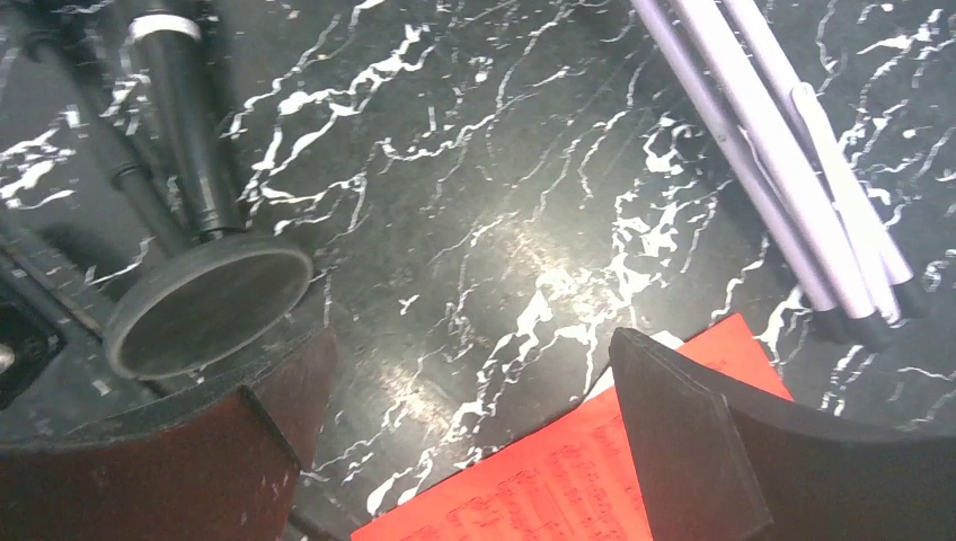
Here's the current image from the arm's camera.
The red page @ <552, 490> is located 215 millimetres from the end effector's fingertips.
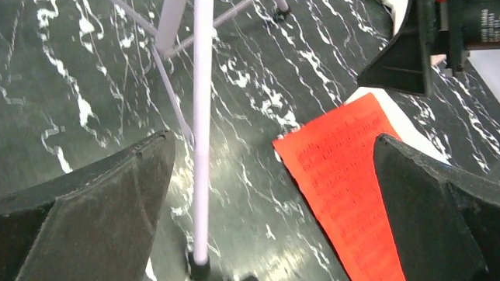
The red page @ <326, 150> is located 326 millimetres from the end effector's fingertips.
